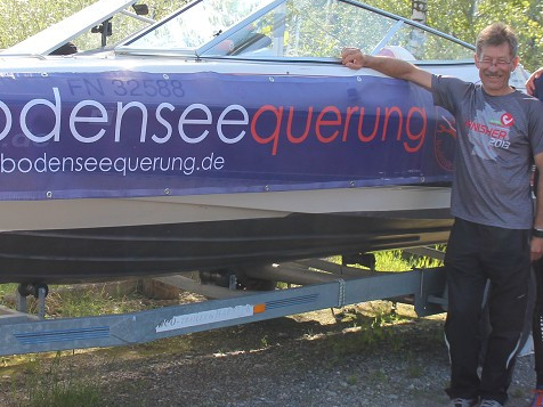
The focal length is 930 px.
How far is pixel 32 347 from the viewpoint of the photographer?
3.53 metres

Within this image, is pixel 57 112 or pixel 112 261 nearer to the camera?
pixel 57 112

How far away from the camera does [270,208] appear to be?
13.6 feet

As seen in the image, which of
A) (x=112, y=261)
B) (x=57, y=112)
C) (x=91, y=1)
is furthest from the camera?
(x=91, y=1)

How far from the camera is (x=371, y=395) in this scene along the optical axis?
459cm

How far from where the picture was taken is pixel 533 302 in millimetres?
4509

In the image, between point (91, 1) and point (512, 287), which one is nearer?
point (512, 287)

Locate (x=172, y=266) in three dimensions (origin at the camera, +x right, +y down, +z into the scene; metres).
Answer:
(-0.45, 0.29, 4.24)

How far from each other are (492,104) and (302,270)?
5.57ft

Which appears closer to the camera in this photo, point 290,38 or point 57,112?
point 57,112

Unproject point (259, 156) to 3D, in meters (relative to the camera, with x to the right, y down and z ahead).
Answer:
(-0.05, -0.20, 3.86)

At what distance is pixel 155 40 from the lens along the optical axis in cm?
446

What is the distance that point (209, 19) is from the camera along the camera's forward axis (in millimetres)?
4605

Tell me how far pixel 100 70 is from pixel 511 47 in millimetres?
1772

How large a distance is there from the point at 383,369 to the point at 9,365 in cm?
196

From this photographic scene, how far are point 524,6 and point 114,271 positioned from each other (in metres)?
11.1

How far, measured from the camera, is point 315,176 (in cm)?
410

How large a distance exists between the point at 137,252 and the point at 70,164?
2.45ft

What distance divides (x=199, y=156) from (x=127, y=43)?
1026 mm

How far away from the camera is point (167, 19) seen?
4584 mm

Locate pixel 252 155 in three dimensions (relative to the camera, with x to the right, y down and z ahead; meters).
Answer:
(-0.08, -0.20, 3.83)

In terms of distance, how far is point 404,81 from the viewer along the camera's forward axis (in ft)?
14.5

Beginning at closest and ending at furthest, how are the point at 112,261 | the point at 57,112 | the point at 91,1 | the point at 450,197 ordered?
1. the point at 57,112
2. the point at 112,261
3. the point at 450,197
4. the point at 91,1
